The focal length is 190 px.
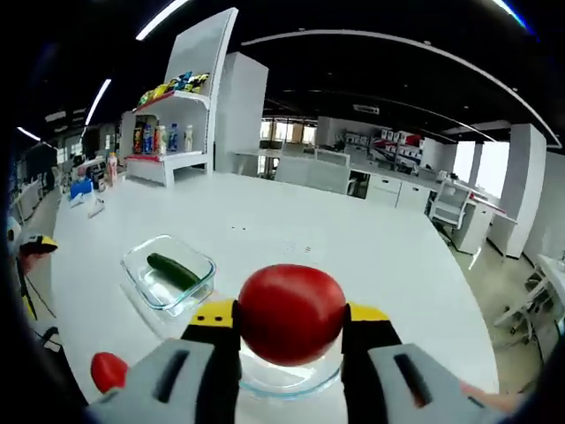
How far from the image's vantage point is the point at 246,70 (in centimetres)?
238.9

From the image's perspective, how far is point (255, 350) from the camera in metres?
0.082

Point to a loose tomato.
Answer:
(108, 371)

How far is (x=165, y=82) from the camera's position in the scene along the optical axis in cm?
101.1

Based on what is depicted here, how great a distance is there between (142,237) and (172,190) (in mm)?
461

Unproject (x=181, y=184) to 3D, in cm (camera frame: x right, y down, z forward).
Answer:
(-63.0, -15.8, 88.7)

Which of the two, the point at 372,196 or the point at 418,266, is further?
the point at 372,196

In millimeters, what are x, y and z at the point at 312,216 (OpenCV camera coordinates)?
(64, 15, 659)

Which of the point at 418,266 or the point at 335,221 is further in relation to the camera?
the point at 335,221

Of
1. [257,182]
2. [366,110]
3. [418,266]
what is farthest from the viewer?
[366,110]

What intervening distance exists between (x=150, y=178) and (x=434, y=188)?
290.8cm

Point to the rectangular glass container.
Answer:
(169, 275)

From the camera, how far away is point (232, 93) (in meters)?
2.321

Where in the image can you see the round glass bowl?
(292, 375)

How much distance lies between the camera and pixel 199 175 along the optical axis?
43.13 inches

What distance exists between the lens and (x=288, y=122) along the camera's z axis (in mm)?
5969

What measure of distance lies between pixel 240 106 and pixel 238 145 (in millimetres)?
672

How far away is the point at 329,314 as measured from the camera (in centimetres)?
8.2

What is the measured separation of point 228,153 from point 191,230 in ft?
8.243

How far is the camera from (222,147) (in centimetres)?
257.5
